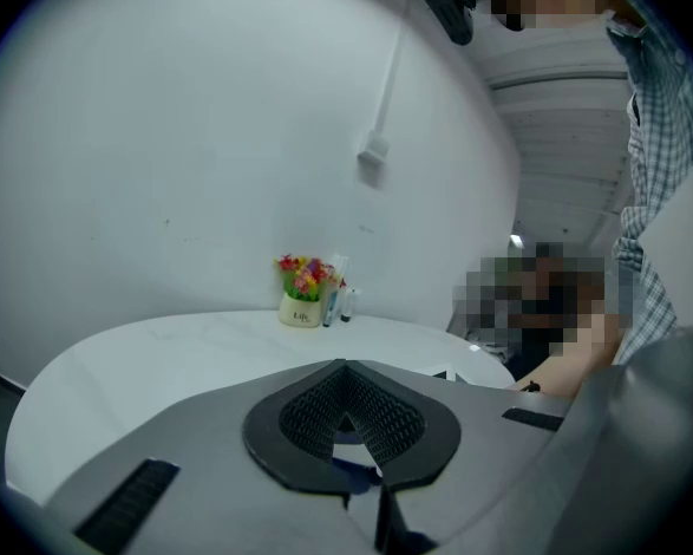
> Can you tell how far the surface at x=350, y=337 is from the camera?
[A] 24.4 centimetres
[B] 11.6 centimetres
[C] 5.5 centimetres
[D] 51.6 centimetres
D
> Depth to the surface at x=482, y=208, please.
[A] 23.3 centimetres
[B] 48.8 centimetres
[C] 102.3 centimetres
C
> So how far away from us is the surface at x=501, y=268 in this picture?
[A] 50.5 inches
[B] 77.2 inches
A
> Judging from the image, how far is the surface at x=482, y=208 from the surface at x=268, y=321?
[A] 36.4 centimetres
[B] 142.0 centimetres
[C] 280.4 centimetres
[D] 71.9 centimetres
B
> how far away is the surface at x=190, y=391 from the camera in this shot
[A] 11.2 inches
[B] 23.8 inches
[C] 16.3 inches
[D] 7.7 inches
D
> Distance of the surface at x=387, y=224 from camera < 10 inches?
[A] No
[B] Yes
A
